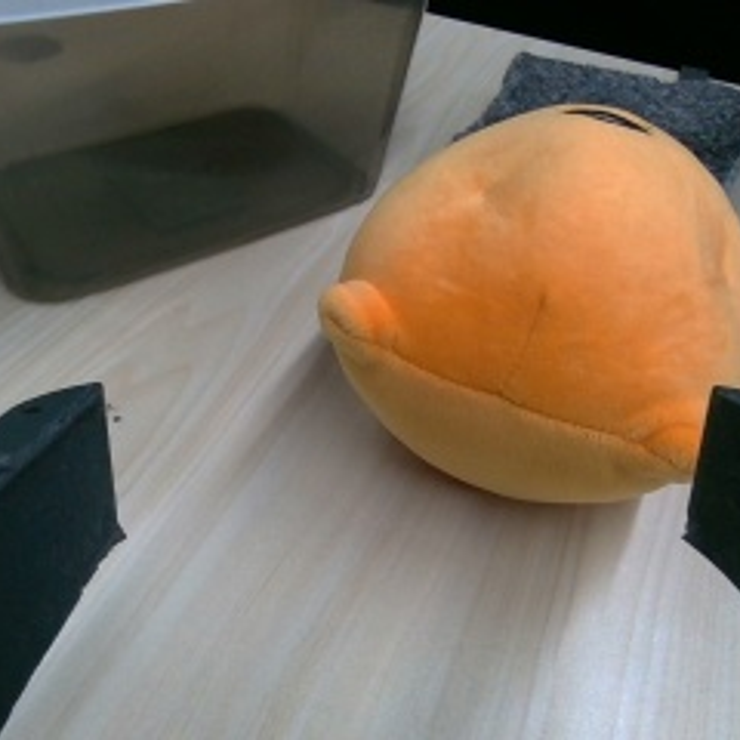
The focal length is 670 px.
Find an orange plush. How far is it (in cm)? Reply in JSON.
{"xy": [541, 309], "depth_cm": 16.5}
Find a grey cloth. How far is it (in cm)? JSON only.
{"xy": [716, 115], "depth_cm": 37.6}
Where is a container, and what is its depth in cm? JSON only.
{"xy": [149, 131], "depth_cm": 25.8}
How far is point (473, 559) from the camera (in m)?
0.212
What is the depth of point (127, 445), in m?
0.234
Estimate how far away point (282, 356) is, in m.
0.270
